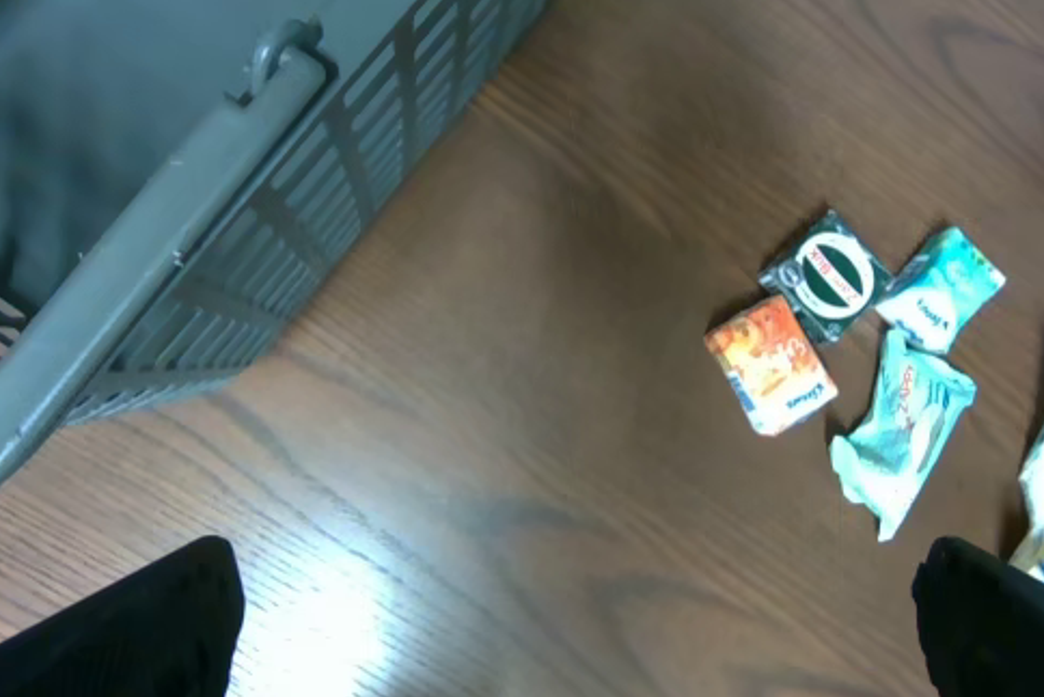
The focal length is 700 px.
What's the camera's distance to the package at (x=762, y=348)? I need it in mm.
About 430 mm from the camera.

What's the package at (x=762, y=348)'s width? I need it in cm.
It measures about 5.4 cm.

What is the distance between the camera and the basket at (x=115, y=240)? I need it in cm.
It's about 14.7 cm away.

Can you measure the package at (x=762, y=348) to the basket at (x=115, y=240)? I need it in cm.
Best guess: 35.6 cm.

